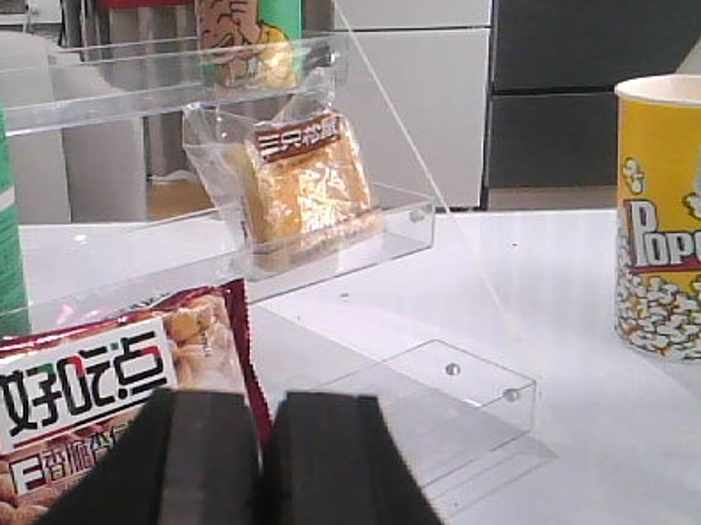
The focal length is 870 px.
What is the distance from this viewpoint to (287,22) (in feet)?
1.734

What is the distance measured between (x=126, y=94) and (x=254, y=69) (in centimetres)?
8.6

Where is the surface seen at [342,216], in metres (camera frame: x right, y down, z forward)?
(-0.005, -0.026, 0.496)

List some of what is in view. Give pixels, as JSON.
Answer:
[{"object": "clear acrylic shelf", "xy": [397, 218]}]

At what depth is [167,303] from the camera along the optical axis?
0.383 metres

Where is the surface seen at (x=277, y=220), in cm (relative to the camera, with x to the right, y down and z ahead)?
(-3.9, -2.3, 46.2)

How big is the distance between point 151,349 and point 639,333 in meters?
0.381

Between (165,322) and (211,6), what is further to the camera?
(211,6)

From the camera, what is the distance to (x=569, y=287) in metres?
0.745

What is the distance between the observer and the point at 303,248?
1.556 ft

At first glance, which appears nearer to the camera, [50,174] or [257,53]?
[257,53]

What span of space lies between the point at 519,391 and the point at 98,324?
30.3cm

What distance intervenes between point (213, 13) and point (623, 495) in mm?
354

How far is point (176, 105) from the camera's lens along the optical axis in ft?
1.605

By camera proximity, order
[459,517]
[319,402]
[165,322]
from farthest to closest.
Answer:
[459,517]
[165,322]
[319,402]

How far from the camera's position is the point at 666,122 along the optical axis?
1.831 feet

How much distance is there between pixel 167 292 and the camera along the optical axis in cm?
40.0

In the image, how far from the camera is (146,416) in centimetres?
10.7
